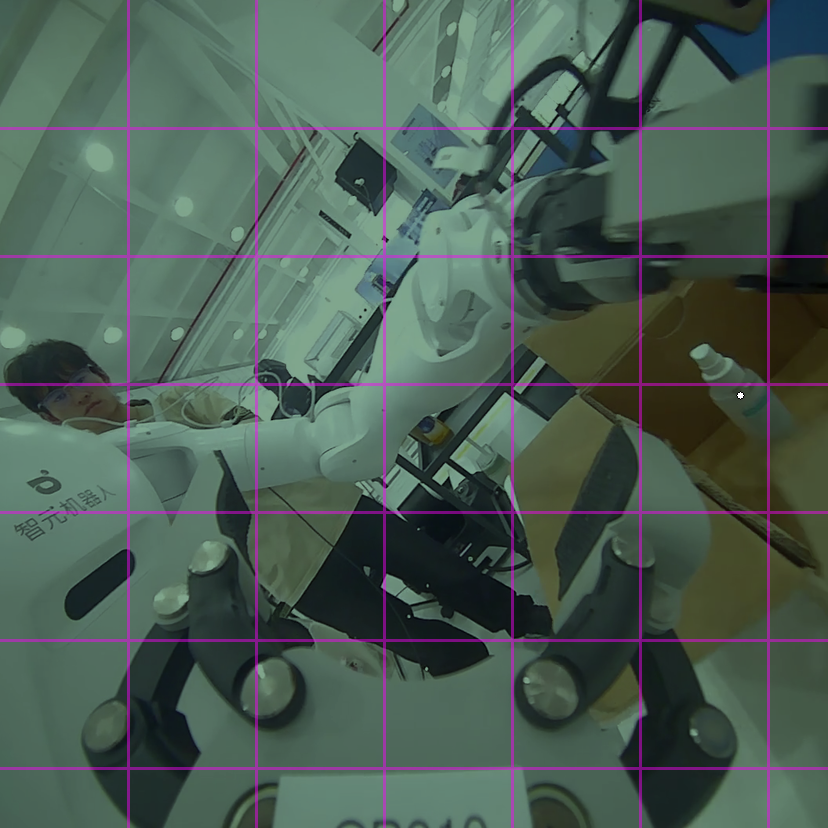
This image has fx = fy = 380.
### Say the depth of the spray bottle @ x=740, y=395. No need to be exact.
~32 centimeters.

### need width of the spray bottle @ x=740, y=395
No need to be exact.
~4 centimeters.

